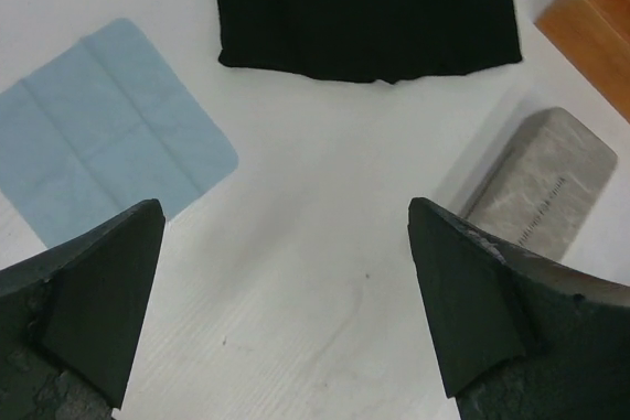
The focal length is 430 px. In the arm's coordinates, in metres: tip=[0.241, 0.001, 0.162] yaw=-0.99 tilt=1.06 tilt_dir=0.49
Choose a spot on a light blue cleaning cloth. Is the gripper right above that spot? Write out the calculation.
Light blue cleaning cloth: at (100, 132)
Spot straight below the gripper: (248, 219)
Error right in the image ≈ -0.101 m
Error up in the image ≈ 0.058 m
Image right, in the arm's axes = (cos(yaw), sin(yaw)) = (cos(-0.99), sin(-0.99)) = (0.549, -0.836)
Image up, in the arm's axes = (-sin(yaw), cos(yaw)) = (0.836, 0.549)
Move = error right * image right + error up * image up = -0.101 * (0.549, -0.836) + 0.058 * (0.836, 0.549) = (-0.007, 0.116) m
Target = tip + move = (0.241, 0.001) + (-0.007, 0.116) = (0.234, 0.117) m
Length of the move = sqrt((-0.007)^2 + 0.116^2) = 0.116 m
Lined up (within 0.02 m)? 0.116 >= 0.02, so no
